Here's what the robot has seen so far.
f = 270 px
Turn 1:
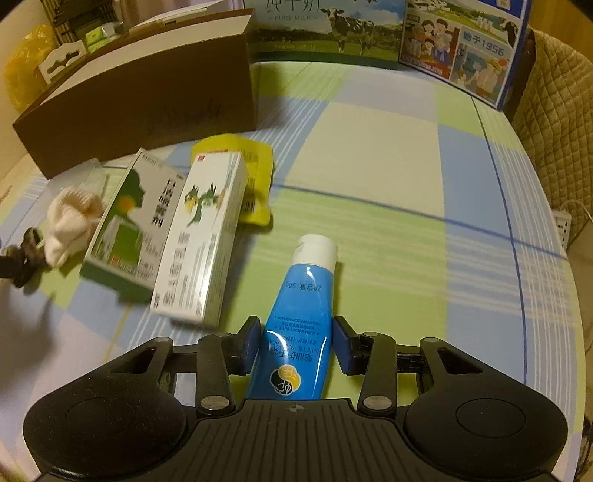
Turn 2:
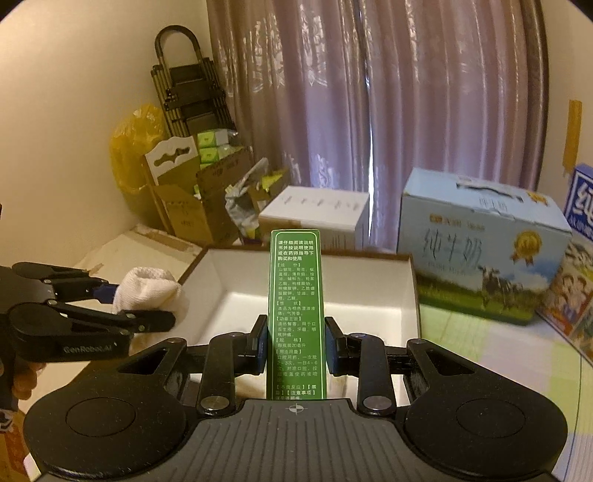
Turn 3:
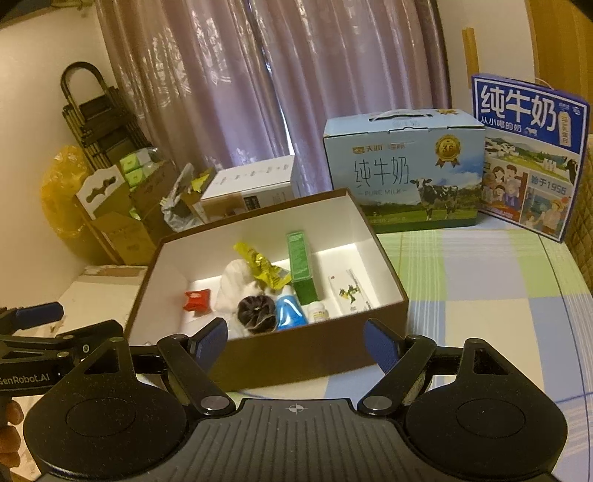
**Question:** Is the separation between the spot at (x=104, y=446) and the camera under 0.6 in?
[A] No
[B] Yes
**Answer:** [A]

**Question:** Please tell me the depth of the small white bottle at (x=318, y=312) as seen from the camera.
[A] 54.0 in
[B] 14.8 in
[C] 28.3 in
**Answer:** [B]

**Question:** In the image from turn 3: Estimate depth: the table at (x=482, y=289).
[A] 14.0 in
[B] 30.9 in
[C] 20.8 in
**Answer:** [A]

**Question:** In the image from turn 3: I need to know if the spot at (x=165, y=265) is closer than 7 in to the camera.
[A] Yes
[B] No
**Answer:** [B]

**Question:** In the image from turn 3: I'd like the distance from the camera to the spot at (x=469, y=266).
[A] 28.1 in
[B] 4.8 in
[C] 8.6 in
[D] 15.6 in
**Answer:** [D]

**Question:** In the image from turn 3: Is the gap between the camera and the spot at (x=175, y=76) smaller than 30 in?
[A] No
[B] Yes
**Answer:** [A]

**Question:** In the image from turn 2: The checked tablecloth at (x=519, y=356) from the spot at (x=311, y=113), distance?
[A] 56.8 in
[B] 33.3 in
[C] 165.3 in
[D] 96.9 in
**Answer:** [A]

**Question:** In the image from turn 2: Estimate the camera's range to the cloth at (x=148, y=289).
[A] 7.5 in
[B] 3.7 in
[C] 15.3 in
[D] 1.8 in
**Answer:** [A]

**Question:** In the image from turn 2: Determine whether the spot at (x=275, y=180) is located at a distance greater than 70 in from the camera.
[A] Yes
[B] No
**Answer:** [B]

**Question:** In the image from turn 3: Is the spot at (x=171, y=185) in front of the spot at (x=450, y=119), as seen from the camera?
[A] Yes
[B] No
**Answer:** [B]

